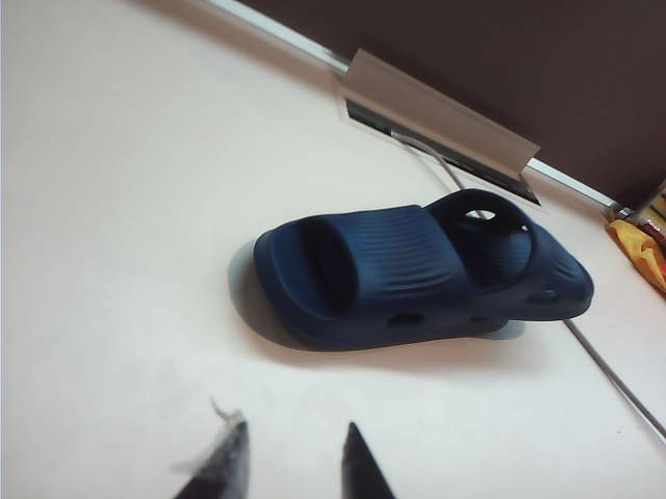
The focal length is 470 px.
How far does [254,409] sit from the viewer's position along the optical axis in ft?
0.895

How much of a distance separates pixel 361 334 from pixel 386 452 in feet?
0.251

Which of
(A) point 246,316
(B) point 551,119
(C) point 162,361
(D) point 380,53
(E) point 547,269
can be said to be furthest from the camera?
(B) point 551,119

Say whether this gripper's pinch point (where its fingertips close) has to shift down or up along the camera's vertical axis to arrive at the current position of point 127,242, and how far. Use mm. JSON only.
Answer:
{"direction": "up", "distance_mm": 43}

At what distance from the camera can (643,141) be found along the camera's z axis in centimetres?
83.4

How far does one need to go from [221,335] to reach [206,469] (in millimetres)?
81

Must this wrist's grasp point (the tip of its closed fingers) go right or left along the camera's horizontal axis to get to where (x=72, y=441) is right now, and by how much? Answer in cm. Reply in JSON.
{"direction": "left", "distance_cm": 11.3}

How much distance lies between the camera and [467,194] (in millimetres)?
406

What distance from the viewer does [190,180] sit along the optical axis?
375 millimetres

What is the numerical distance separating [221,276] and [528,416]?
281 mm

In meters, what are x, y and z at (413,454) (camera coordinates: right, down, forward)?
(0.047, 0.134, 0.311)

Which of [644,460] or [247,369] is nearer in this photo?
[247,369]

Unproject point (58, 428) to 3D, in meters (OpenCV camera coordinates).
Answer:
(-0.128, 0.081, 0.215)

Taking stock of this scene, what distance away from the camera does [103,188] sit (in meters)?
0.323

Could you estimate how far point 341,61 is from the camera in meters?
0.684

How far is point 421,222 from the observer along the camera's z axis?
37.1 centimetres

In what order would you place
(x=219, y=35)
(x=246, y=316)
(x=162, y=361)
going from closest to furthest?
(x=162, y=361)
(x=246, y=316)
(x=219, y=35)

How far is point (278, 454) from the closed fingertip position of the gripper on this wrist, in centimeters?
18.5

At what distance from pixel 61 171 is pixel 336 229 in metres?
0.188

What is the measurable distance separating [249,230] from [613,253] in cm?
69.4

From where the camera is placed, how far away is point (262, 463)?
0.833ft

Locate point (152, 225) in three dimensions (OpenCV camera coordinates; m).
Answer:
(-0.130, -0.018, 0.325)

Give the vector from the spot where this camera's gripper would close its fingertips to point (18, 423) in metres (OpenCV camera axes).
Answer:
(-0.133, 0.038, 0.113)

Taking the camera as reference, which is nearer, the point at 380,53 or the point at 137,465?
the point at 137,465

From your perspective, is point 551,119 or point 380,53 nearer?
point 380,53

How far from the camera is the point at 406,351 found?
375mm

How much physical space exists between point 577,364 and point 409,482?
0.972ft
